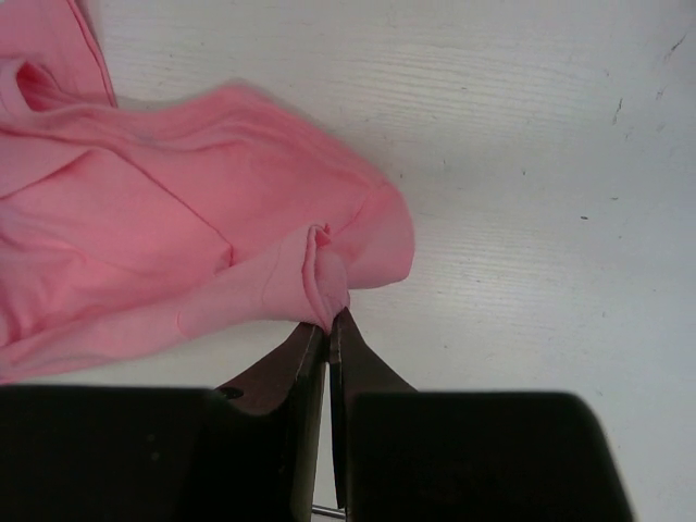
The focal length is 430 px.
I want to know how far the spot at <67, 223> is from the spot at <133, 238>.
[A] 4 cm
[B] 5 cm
B
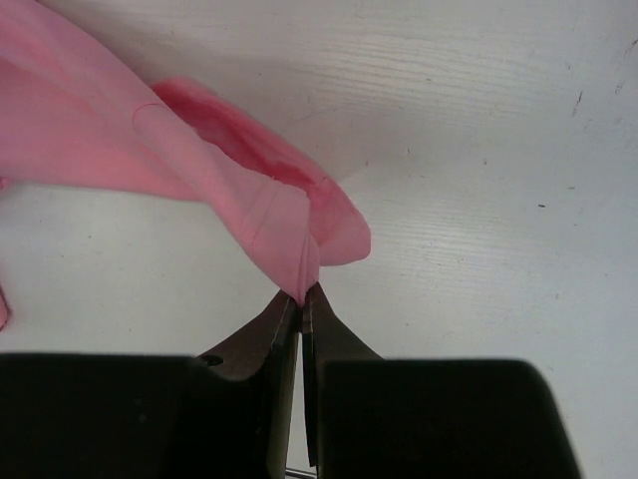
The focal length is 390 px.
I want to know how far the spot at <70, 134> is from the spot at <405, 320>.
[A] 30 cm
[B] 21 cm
A
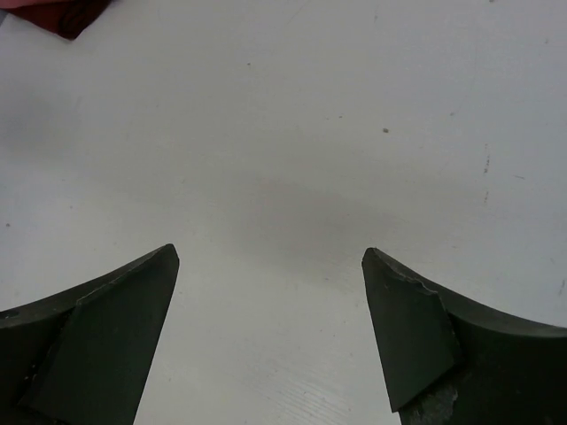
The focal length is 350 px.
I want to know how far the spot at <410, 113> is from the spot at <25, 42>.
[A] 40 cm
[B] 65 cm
B
